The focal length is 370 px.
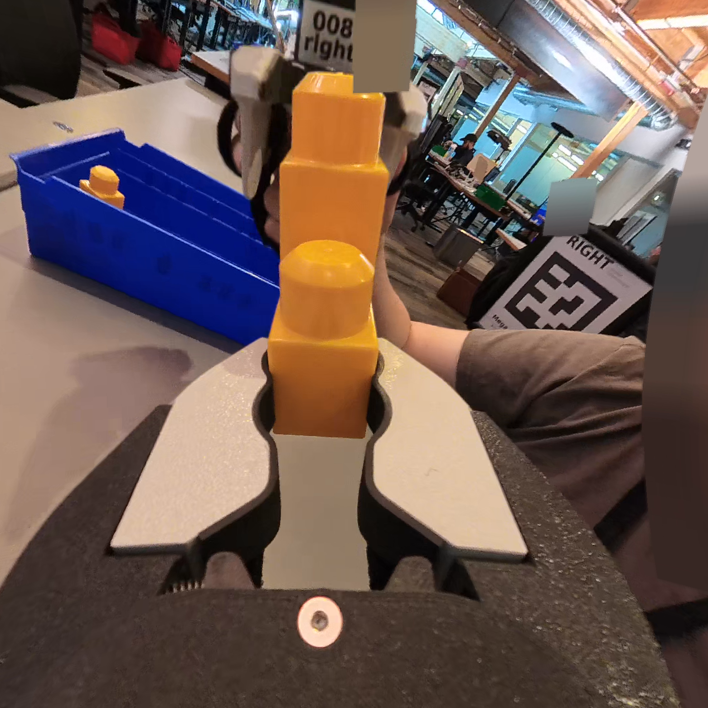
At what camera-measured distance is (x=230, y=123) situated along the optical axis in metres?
0.208

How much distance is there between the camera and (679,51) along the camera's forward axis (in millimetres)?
5057

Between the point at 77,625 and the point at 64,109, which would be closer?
the point at 77,625

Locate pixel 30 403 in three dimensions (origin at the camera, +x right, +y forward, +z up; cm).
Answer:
(-25.5, 26.4, -3.9)

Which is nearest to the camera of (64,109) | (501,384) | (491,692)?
(491,692)

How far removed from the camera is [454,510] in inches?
2.75

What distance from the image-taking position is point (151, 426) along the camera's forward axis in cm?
8.2

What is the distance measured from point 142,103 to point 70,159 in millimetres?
836

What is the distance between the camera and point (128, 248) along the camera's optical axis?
36.2cm

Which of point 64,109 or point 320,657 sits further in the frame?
point 64,109

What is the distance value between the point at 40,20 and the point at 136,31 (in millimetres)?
3651

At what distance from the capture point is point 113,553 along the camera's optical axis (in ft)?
0.186

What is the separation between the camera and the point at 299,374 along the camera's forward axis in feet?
0.348

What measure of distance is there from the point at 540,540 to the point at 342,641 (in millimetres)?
40

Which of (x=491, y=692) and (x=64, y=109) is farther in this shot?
(x=64, y=109)

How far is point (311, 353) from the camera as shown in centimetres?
10.2

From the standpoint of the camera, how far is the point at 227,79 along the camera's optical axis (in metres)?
1.539

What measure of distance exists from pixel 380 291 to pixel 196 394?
0.343 m

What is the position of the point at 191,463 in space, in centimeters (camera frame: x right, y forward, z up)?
(-3.5, 7.4, -2.3)

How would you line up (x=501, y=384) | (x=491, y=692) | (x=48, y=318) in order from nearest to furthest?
(x=491, y=692)
(x=48, y=318)
(x=501, y=384)

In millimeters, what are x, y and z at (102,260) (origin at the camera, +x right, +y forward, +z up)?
(-271, 372, 99)

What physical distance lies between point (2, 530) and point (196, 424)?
0.235 meters

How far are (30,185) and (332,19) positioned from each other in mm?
306
